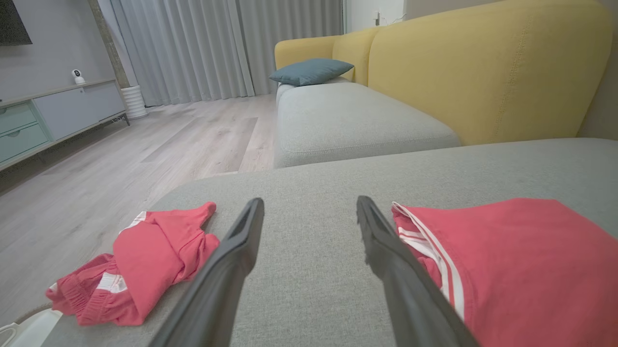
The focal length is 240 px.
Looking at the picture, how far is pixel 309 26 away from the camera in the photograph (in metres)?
3.29

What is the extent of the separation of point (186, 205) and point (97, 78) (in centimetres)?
332.7

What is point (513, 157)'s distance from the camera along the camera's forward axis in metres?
0.43

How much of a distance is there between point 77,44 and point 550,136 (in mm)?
3793

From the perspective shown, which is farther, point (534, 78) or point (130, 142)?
point (130, 142)

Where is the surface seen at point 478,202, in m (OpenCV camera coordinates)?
(0.232, 0.026, 0.318)

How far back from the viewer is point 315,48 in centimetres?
261.7

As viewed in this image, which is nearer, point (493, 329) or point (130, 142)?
point (493, 329)

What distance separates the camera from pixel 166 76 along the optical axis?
339.6cm

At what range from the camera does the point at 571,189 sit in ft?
1.06

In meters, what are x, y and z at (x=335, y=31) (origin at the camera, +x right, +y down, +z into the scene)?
(0.374, -2.201, 3.338)

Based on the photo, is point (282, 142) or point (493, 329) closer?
point (493, 329)

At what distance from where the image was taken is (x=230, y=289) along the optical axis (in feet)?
0.23

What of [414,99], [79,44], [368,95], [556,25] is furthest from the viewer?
[79,44]

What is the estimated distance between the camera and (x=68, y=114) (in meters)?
1.84

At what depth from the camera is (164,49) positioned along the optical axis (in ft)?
10.61

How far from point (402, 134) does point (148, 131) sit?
249.0 cm

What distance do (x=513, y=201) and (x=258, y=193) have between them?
35.4 centimetres

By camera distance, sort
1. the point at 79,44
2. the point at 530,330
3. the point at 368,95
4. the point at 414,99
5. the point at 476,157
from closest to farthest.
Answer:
1. the point at 530,330
2. the point at 476,157
3. the point at 414,99
4. the point at 368,95
5. the point at 79,44

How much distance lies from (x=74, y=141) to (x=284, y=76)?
2.22 m

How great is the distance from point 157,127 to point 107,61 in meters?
1.22

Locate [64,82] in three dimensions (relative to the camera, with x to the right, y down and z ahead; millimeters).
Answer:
(-2391, -1000, 2168)

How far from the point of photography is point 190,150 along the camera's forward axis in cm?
171.3
